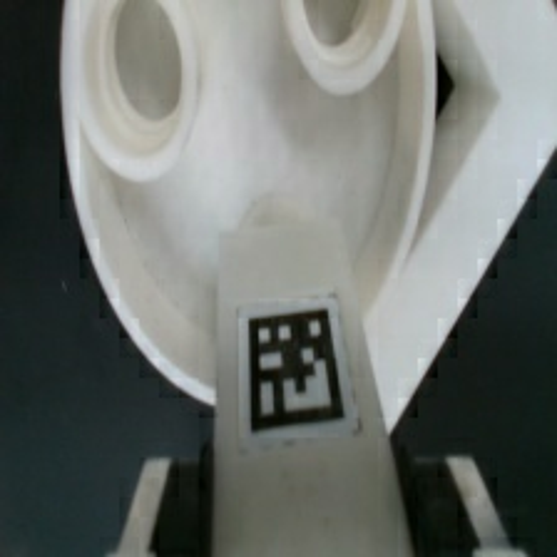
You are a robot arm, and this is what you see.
how far away is point 138,48 from the camera in this shot
=> 12.3 centimeters.
how far away is point 155,376 from the camera in this shot
=> 15.3 centimeters.
how far away is point 498,252 from the camera in this shot
=> 15.1 centimeters.
how far away is point 38,346 from the camera in this shot
=> 14.8 centimeters.
